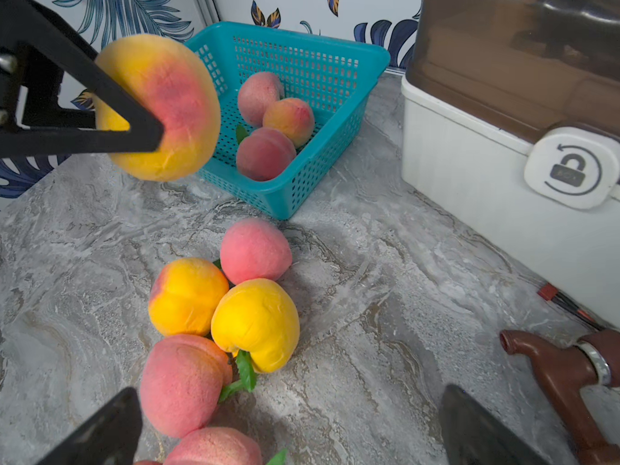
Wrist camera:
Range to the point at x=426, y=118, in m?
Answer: 0.299 m.
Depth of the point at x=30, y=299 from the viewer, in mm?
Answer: 396 mm.
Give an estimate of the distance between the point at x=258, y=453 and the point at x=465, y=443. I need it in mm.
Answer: 202 mm.
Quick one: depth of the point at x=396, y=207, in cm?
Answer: 38.9 cm.
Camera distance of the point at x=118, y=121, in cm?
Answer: 15.1 cm.
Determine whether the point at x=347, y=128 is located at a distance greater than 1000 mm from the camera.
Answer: Nope.
